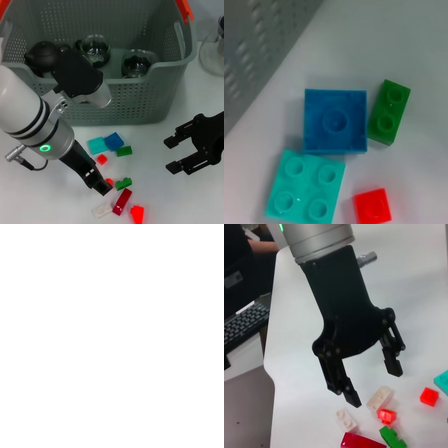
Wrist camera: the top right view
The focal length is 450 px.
- With the gripper opened to 1.5 inches, will the green block at (389, 109) fit between the fingers? Yes or no?
= Yes.
- Calculate the distance from the green block at (389, 109) to the blue block at (335, 120). Report lengths in inches. Digits only.
= 1
